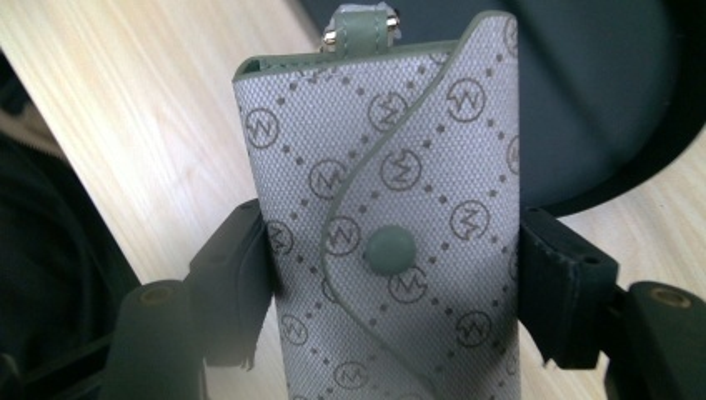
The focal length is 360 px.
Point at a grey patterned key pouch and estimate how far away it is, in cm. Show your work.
Pixel: (380, 122)
Edge pixels: (260, 201), (518, 201)
Apparent span = 518 − 260 = 258 px
Actual span ≈ 5.5 cm
Distance from the camera = focal length × actual span / apparent span = 360 × 5.5 / 258 = 7.7 cm
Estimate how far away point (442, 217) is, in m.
0.072
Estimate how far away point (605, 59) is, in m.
0.176
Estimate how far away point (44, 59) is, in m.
0.230
